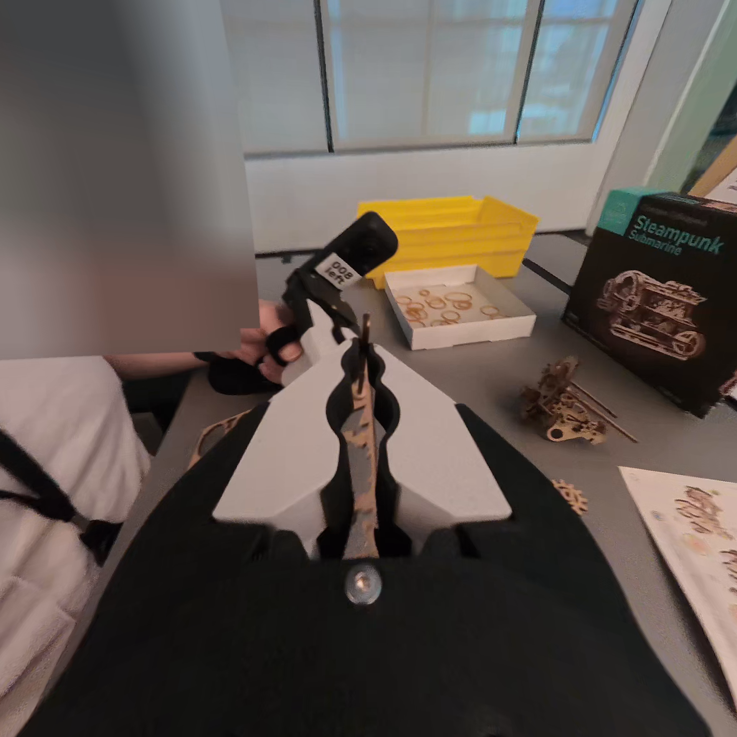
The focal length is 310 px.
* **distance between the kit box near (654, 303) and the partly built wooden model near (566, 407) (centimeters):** 17
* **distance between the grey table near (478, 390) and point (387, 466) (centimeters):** 30
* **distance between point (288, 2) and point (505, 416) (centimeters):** 298
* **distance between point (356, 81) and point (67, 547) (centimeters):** 301
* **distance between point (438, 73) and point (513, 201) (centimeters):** 118
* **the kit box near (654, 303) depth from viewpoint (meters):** 0.32
